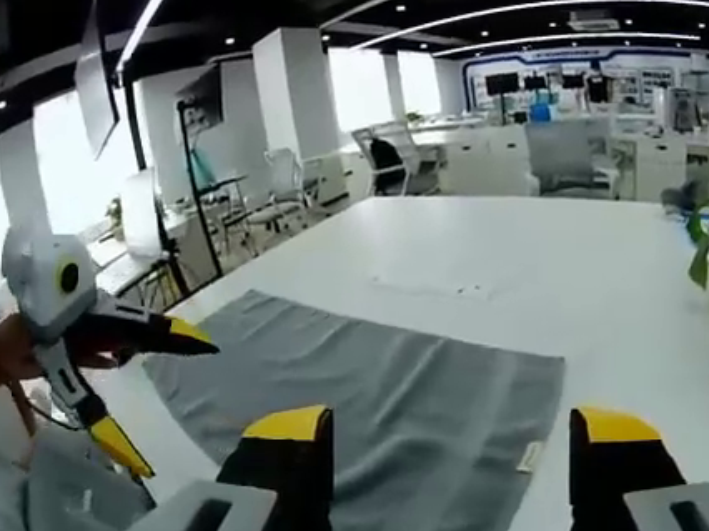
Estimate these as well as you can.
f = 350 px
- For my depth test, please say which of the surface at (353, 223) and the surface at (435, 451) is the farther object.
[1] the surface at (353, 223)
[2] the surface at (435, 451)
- [1] the surface at (353, 223)
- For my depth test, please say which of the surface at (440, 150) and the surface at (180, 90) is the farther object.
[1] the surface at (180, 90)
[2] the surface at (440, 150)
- [2] the surface at (440, 150)
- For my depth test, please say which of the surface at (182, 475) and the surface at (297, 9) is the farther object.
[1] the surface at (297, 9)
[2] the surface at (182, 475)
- [1] the surface at (297, 9)
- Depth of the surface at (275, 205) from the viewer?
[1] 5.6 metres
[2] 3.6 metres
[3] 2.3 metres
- [2] 3.6 metres
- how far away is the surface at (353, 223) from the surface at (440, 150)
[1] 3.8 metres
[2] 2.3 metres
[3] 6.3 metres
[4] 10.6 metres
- [2] 2.3 metres
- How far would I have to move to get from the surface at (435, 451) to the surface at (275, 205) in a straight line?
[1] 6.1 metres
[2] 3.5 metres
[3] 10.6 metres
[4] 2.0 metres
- [2] 3.5 metres
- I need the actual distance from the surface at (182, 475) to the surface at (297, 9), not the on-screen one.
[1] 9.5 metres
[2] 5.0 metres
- [2] 5.0 metres
